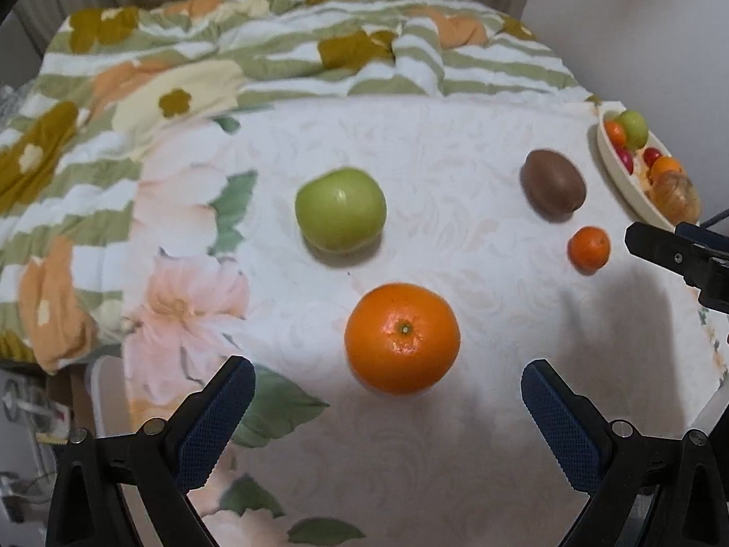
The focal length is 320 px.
Quick check: the green apple wider than 2 centimetres? Return a boolean.
=> True
How far is the white floral cloth seen at column 442, row 494 away from the green apple seen at column 341, row 216 in cm? A rough figure will do.
=> Roughly 17 centimetres
I'd like the distance from the camera to the large orange. (Unit: cm) A rough figure will do.
=> Roughly 14 centimetres
